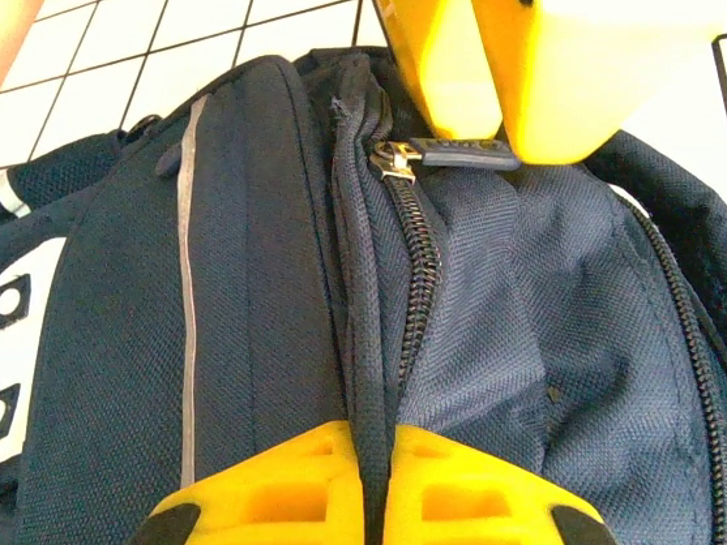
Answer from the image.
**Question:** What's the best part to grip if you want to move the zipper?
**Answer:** The pull tab on its slider

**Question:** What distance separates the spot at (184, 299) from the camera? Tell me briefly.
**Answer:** Roughly 14.7 centimeters.

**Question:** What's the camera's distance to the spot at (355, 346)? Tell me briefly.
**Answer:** I'd estimate 8.5 centimeters.

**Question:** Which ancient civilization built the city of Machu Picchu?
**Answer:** The Inca built Machu Picchu in the 15th century.

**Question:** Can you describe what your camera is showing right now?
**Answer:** A dark navy bag with zippers and a thin grey stripe lies on a white tiled surface, with yellow gripper parts at the top and bottom of the view.

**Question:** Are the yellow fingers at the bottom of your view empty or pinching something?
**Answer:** Pinching a fold of dark fabric

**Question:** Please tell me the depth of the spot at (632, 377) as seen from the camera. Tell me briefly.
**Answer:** Close to 9.8 centimeters.

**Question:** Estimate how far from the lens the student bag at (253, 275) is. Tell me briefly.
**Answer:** Its depth is about 13.2 centimeters.

